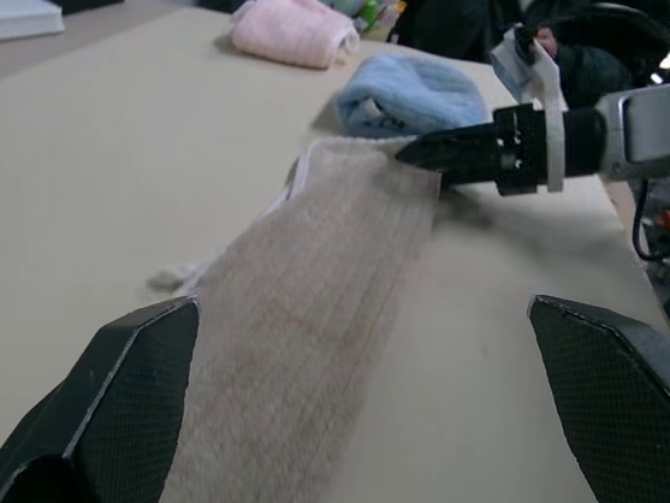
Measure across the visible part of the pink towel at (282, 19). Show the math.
Actual span ≈ 16.1 cm
Edges: (239, 8), (358, 40)
Span in the image = √((358 - 239)² + (40 - 8)²) = 123 px
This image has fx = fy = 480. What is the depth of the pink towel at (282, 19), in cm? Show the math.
Depth = focal length · actual span / span in the image = 480 · 16.1 / 123 = 62.8 cm
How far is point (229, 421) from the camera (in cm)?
19.2
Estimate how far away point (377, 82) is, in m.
0.423
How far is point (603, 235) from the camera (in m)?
0.366
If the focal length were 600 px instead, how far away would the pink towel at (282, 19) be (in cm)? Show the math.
Depth = focal length · actual span / span in the image = 600 · 16.1 / 123 = 78.5 cm
